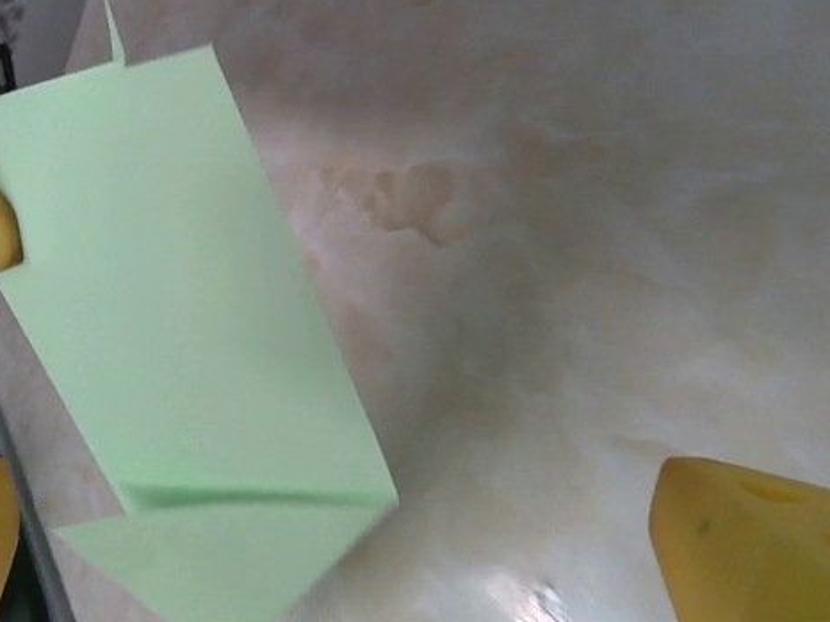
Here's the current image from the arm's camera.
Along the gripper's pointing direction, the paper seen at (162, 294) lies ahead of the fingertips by 5.3 centimetres.
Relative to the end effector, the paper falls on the left.
